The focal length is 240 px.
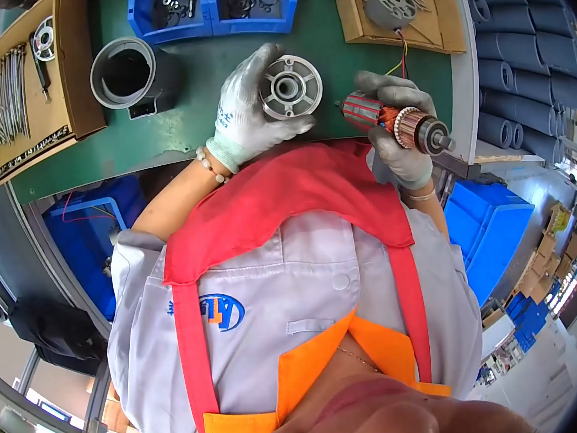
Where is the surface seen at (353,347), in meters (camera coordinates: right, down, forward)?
(0.051, 0.097, 0.157)

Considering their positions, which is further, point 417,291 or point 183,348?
point 417,291

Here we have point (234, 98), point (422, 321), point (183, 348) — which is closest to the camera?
point (183, 348)

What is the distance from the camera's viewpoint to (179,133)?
1.092 ft

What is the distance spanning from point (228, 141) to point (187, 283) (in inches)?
6.68

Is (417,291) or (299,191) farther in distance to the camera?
(299,191)

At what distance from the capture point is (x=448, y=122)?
40.3cm

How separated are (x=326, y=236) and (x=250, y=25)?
28.3cm

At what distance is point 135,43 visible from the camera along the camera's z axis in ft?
0.55

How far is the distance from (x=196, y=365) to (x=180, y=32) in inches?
14.93

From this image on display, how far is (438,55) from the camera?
32.8 centimetres

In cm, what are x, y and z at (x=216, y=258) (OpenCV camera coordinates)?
(-5.6, 3.4, 18.3)

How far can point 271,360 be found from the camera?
148mm

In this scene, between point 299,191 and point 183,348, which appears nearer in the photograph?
point 183,348

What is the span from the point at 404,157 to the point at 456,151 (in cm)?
32.3

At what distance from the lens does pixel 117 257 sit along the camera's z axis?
257mm

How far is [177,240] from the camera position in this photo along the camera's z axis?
0.724ft

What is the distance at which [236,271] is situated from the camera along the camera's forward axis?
0.19 metres

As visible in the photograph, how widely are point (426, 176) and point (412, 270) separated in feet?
0.44

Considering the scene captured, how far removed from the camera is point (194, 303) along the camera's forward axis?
0.17 metres

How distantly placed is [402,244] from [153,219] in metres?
0.29

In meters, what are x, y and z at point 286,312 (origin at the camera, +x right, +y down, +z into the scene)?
(0.000, 0.072, 0.172)

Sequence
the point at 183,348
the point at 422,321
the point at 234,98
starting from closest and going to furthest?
1. the point at 183,348
2. the point at 422,321
3. the point at 234,98
